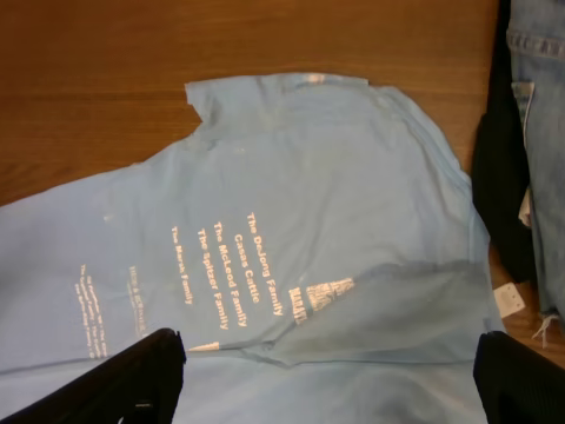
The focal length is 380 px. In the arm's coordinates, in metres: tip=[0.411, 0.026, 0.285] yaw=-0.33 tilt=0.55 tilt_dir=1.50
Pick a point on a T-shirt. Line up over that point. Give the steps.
T-shirt: at (286, 242)
Going straight down, the gripper lands at: (375, 274)
Error right in the picture ≈ -0.094 m
Error up in the picture ≈ 0.032 m
Picture right, in the arm's axes = (cos(yaw), sin(yaw)) = (cos(-0.33), sin(-0.33)) = (0.946, -0.324)
Picture up, in the arm's axes = (-sin(yaw), cos(yaw)) = (0.324, 0.946)
Move = error right × picture right + error up × picture up = -0.094 × (0.946, -0.324) + 0.032 × (0.324, 0.946) = (-0.079, 0.061) m
New position = tip + move = (0.411, 0.026) + (-0.079, 0.061) = (0.332, 0.087) m
Length of the move = √((-0.079)² + 0.061²) = 0.100 m
Lined up before moving (within 0.02 m)? 0.100 ≥ 0.02, so no
